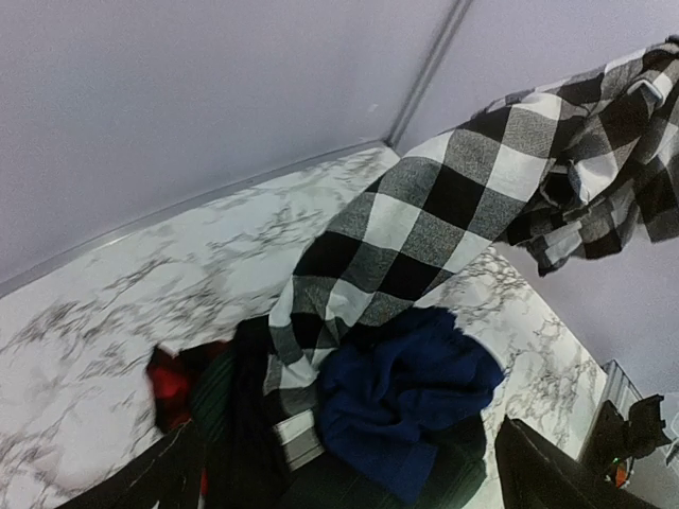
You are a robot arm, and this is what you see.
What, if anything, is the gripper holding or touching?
The gripper's fingers are at the bottom edge, close to a pile of crumpled fabric, but it isn't clear that they are holding any of it.
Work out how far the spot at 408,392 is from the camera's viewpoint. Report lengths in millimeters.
326 millimeters
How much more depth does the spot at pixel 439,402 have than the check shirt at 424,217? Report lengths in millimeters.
106 millimeters
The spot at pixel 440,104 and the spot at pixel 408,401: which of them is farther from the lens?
the spot at pixel 440,104
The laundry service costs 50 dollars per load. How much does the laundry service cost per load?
50 dollars
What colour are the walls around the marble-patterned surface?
Pale grey
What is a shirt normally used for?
Wearing on the upper body
